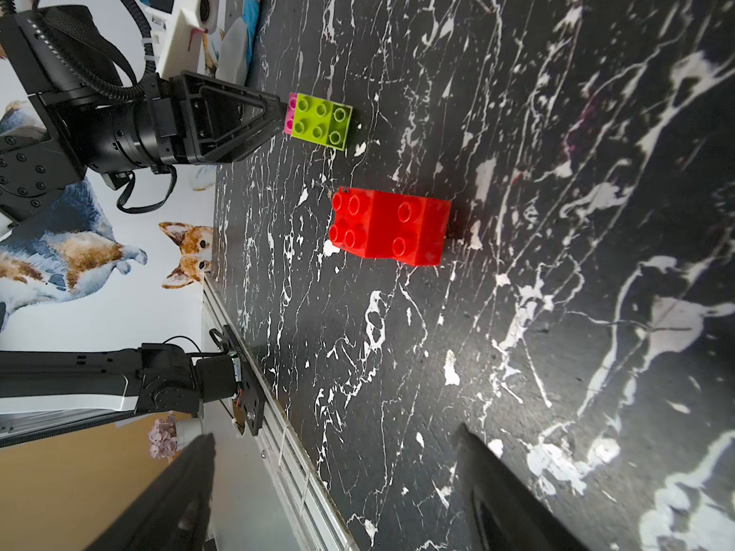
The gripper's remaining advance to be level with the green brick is 21.8 cm.
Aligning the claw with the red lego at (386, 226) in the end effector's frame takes 2.3 cm to the right and 3.4 cm up.
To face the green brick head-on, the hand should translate 1.4 cm to the left and 7.5 cm up.
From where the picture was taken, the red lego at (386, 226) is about 16.1 cm away.
